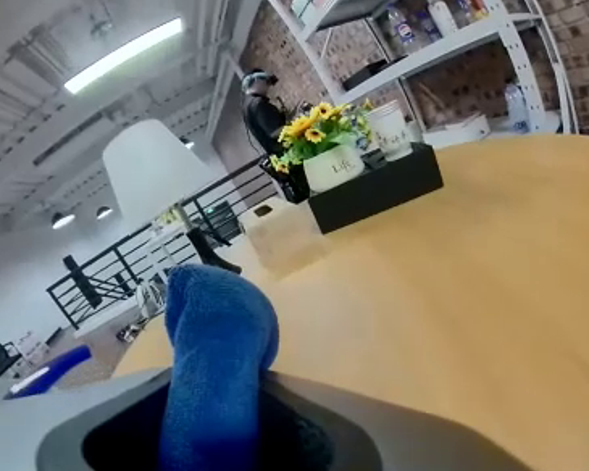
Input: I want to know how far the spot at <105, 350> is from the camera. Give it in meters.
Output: 1.881m.
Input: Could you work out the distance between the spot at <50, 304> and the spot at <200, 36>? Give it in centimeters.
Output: 480.0cm.
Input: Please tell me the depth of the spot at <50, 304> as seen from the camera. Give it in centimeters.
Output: 274.0cm.
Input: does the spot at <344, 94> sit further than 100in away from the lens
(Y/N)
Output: N.
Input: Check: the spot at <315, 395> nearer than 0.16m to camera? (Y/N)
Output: Y.
